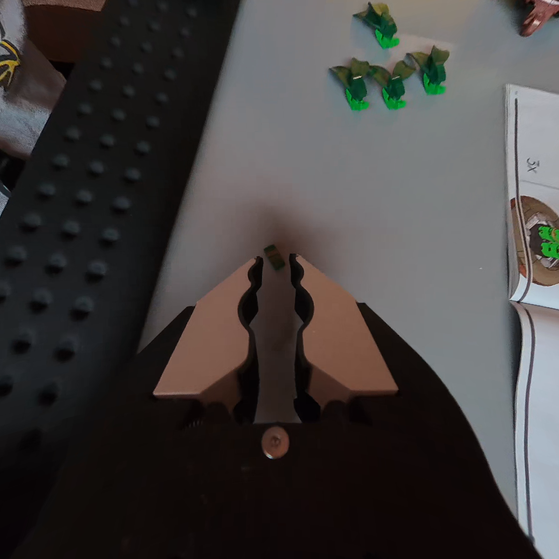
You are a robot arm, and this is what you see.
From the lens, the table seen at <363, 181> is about 0.18 m away.
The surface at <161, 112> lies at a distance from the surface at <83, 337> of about 0.15 m.
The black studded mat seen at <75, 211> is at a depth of 0.14 m.
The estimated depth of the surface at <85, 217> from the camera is 0.14 m.
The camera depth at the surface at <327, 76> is 0.20 m.
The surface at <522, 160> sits 0.19 m from the camera.
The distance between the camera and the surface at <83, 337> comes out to 0.13 m.
